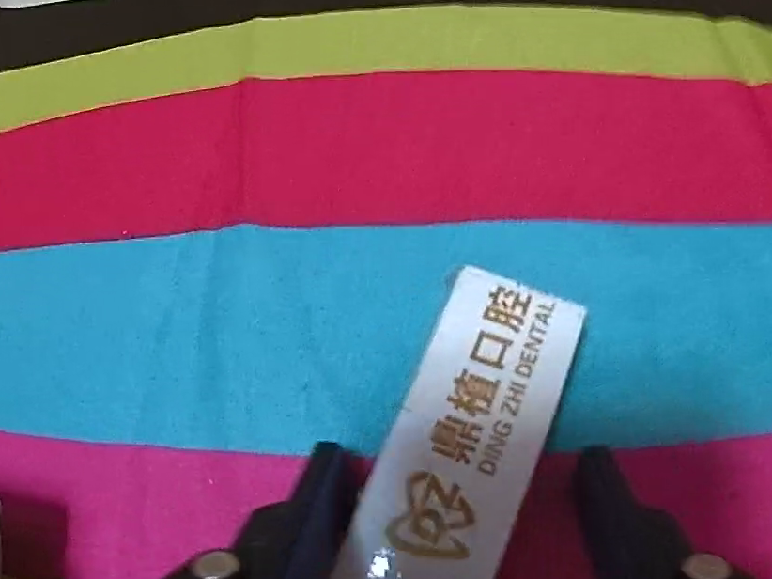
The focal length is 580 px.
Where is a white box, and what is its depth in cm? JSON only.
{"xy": [470, 461], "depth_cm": 11.0}
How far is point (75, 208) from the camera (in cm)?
16.1
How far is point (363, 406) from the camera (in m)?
0.13
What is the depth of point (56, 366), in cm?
13.6
